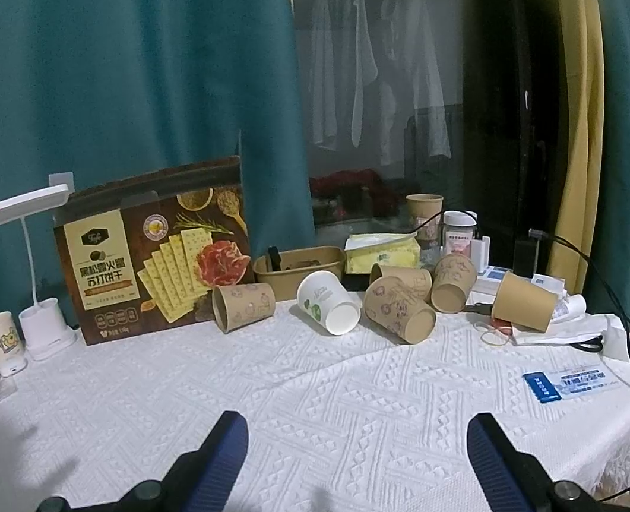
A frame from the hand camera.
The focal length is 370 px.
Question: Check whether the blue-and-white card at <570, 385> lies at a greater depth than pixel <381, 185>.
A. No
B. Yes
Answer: A

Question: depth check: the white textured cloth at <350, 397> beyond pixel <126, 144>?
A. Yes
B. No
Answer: B

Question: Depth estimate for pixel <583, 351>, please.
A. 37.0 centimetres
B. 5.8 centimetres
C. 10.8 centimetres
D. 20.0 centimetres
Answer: A

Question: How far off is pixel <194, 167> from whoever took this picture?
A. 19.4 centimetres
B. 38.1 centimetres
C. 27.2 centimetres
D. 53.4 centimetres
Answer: D

